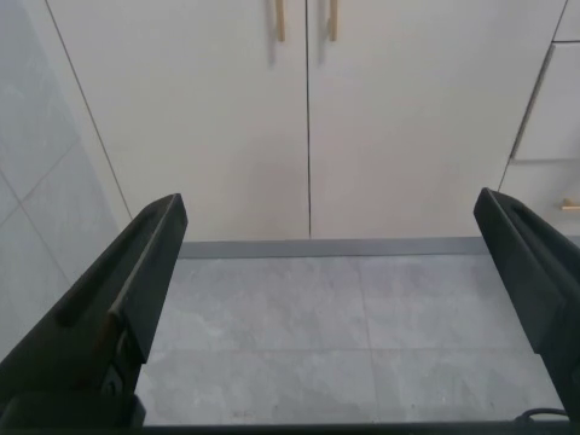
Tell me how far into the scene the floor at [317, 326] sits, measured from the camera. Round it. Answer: 89 centimeters
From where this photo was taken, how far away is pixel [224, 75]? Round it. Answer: 70 centimeters
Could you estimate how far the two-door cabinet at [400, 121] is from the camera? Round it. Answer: 75 centimeters
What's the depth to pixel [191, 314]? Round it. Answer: 93 centimeters
